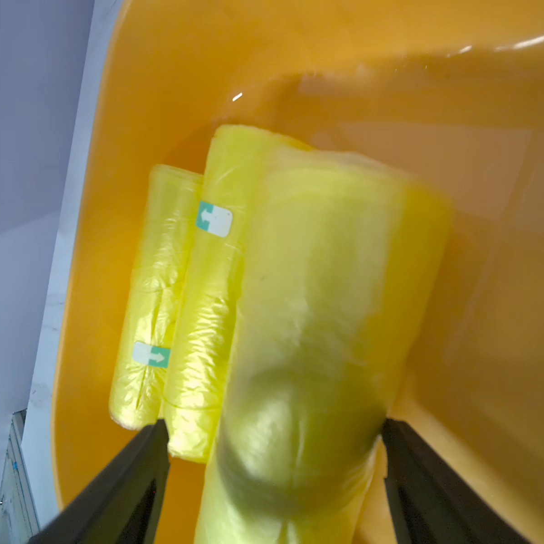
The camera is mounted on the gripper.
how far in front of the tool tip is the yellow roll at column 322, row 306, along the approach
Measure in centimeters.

roughly 0.5 cm

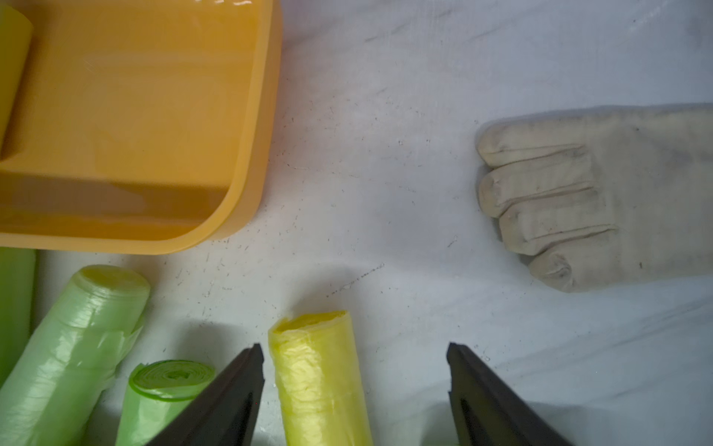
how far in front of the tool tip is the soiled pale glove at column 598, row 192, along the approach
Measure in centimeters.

roughly 13.6 cm

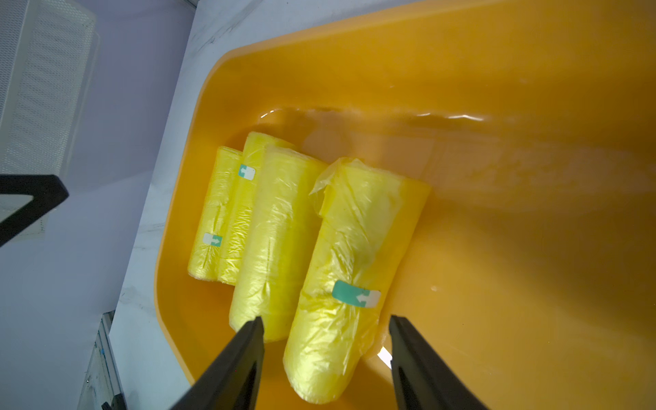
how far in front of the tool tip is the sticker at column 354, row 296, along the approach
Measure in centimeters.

roughly 3.1 cm

